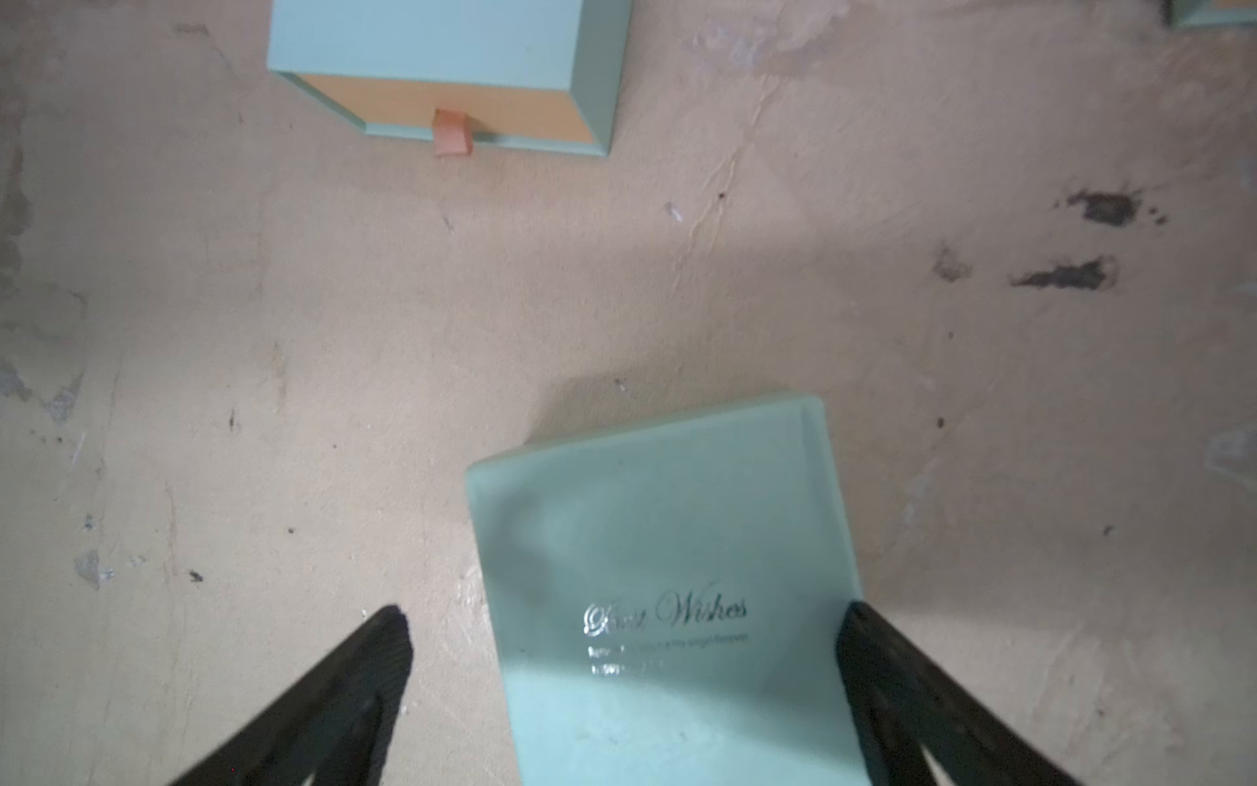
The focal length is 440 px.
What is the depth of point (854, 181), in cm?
12.8
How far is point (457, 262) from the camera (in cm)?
15.5
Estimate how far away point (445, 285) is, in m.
0.16
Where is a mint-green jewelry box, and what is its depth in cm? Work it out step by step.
Position in the image: (665, 538)
Edges: (497, 651), (858, 582)
Size in pixels = √((858 - 497)² + (651 - 582)²) = 368 px
Actual size ≈ 9.2 cm
Depth = focal length × actual size / size in pixels = 440 × 9.2 / 368 = 11.0 cm
